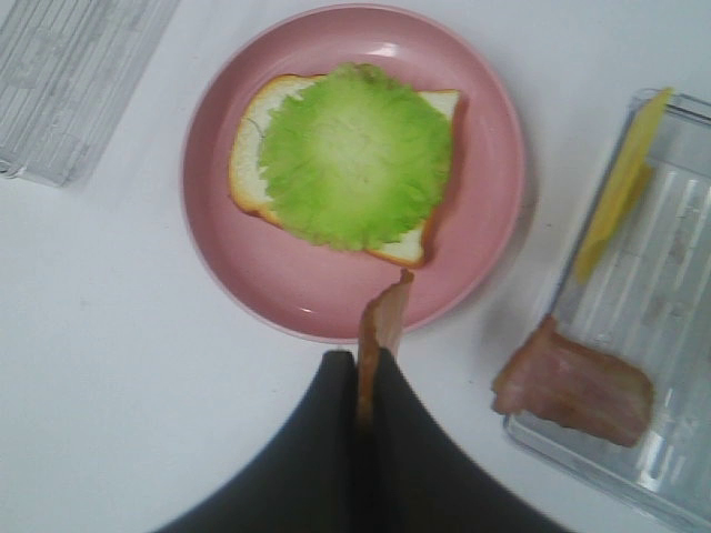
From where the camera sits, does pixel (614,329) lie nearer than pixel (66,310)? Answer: yes
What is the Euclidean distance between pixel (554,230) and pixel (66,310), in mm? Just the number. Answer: 317
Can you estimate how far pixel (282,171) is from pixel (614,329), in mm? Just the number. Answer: 208
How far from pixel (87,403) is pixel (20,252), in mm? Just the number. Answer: 117
